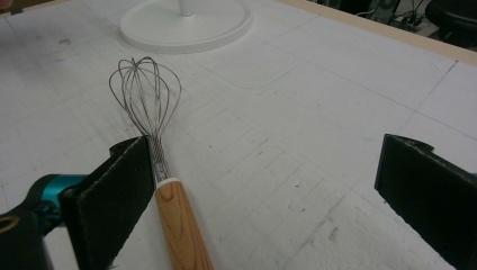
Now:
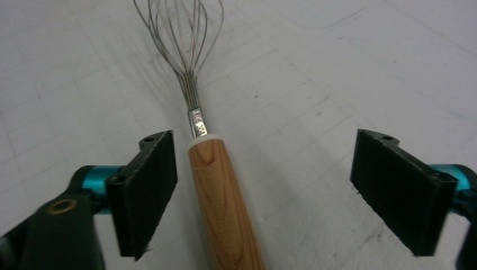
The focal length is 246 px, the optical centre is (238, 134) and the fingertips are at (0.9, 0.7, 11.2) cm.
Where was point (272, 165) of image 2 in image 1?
[224, 198]
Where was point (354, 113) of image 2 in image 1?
[289, 148]
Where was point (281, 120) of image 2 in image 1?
[231, 162]
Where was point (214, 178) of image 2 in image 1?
[173, 210]
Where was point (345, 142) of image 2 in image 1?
[282, 172]
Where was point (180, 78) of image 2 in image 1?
[149, 139]
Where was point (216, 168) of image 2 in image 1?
[174, 202]
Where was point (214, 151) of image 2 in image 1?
[173, 190]
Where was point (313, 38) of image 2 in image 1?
[254, 96]
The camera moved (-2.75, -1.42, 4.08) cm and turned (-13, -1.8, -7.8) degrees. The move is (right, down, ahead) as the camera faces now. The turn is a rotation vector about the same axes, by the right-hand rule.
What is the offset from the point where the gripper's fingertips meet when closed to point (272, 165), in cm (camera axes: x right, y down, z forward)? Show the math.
Same point in image 1: (224, 198)
Lens distortion: small
Without the rotation = (224, 198) rotated by (13, 1.8, 7.8) degrees = (228, 139)
Disparity in x = 228 - 272 = -44 px
Pixels from centre = 228 - 238 = -10 px
Depth = (focal length * move right - pixels from centre * move ahead) / disparity = (246 * (-2.75) - (-10) * 4.08) / (-44) = (-676.5 - (-40.8)) / (-44) = -635.7 / (-44) = 14.4 cm
Right of the camera = (x - centre x) * depth / focal length = (272 - 238) * 14.4 / 246 = 2.0 cm
Down from the camera = (y - centre y) * depth / focal length = (165 - 134) * 14.4 / 246 = 1.8 cm
Offset = (right, down, depth) - fingertips = (2.0, 1.8, 14.4) - (0.9, 0.7, 11.2) = (1.1, 1.1, 3.2) cm
Between the fingers? no
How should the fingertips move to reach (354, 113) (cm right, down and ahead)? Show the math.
Same point in image 1: (289, 148)
Lens distortion: small
Without the rotation = (289, 148) rotated by (13, 1.8, 7.8) degrees = (299, 99)
Disparity in x = 299 - 354 = -55 px
Pixels from centre = 299 - 238 = 61 px
Depth = (focal length * move right - pixels from centre * move ahead) / disparity = (246 * (-2.75) - 61 * 4.08) / (-55) = (-676.5 - 248.88) / (-55) = -925.38 / (-55) = 16.8 cm
Right of the camera = (x - centre x) * depth / focal length = (354 - 238) * 16.8 / 246 = 7.9 cm
Down from the camera = (y - centre y) * depth / focal length = (113 - 134) * 16.8 / 246 = -1.4 cm
Offset = (right, down, depth) - fingertips = (7.9, -1.4, 16.8) - (0.9, 0.7, 11.2) = (7.0, -2.1, 5.6) cm
Between the fingers? no
